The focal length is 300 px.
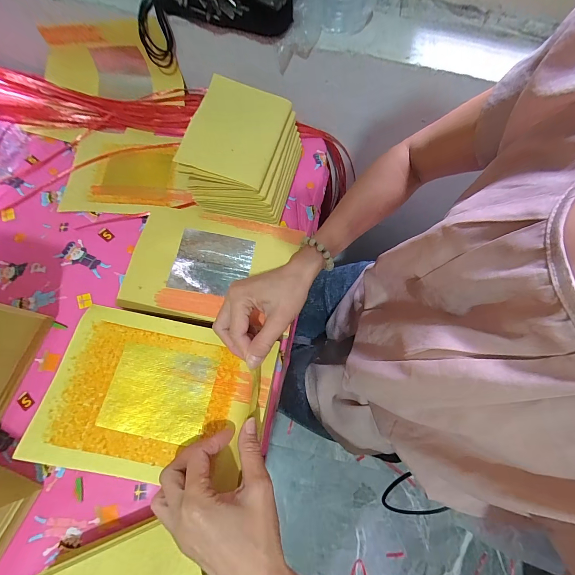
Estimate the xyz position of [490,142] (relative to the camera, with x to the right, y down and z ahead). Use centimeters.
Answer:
(19.7, -14.0, 29.1)

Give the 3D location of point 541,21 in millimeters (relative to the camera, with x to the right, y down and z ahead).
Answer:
(367, -384, 433)

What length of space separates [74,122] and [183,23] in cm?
25.9

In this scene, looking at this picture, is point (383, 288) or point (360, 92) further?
point (360, 92)

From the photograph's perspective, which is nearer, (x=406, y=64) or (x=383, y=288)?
(x=383, y=288)

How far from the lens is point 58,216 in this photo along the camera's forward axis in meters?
0.482

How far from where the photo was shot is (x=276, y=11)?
425 mm

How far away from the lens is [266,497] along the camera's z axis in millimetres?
245

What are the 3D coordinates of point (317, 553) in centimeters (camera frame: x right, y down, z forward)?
(9.6, 84.8, 95.9)

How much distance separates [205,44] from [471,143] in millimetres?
444

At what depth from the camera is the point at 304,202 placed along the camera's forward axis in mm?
508

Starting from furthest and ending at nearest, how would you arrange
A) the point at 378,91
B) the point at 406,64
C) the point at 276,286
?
the point at 378,91 → the point at 406,64 → the point at 276,286

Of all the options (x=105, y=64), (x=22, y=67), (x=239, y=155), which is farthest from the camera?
(x=22, y=67)

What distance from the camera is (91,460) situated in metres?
0.300

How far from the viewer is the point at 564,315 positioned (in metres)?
0.154

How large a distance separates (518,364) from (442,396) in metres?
0.056

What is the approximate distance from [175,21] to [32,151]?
12.84 inches

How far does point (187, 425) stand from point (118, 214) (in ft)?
1.155

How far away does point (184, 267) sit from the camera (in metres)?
0.412

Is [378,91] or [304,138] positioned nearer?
[378,91]

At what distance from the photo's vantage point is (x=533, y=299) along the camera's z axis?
17.1cm

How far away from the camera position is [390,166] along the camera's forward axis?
1.224ft

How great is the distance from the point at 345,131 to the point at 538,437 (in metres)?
0.549
